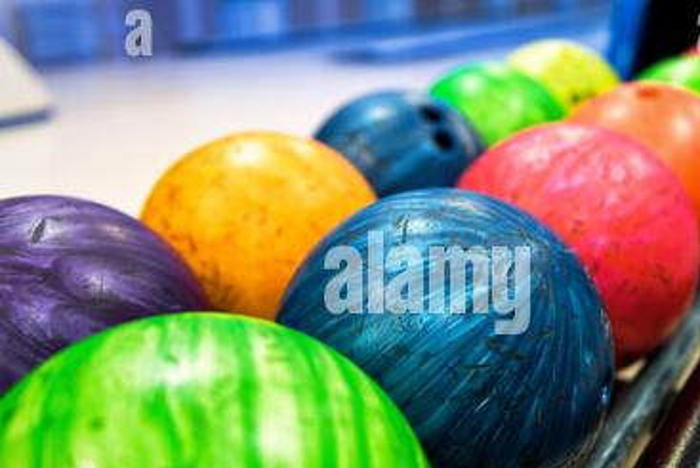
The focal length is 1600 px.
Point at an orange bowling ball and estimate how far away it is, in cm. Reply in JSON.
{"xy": [252, 212], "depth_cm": 144.3}
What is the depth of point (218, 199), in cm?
145.1
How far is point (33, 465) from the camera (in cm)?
96.1
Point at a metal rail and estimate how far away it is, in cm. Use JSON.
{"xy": [647, 398], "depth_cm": 144.2}
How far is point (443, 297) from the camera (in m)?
1.169
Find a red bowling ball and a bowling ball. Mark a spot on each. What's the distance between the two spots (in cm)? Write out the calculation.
Red bowling ball: pixel (607, 220), depth ≈ 141.7 cm
Bowling ball: pixel (466, 342), depth ≈ 116.5 cm
Difference across the image ≈ 16.6 cm
Depth difference = 141.7 - 116.5 = 25.2 cm
Straight-line distance = √(difference across the image² + depth difference²) = √(16.6² + 25.2²) = 30.2 cm
